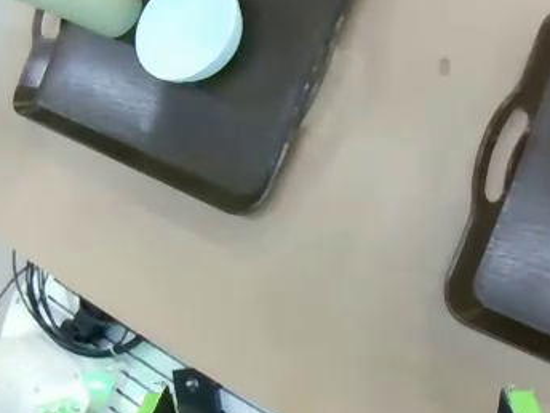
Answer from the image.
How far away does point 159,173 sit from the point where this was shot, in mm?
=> The range from the camera to point 159,173 is 571mm.
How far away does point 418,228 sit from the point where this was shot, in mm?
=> The range from the camera to point 418,228 is 488mm.
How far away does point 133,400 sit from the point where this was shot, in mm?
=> The range from the camera to point 133,400 is 760mm.
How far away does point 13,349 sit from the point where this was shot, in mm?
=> The range from the camera to point 13,349 is 714mm.
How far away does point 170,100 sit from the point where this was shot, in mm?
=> The range from the camera to point 170,100 is 604mm.
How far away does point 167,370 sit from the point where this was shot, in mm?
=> The range from the camera to point 167,370 is 734mm.
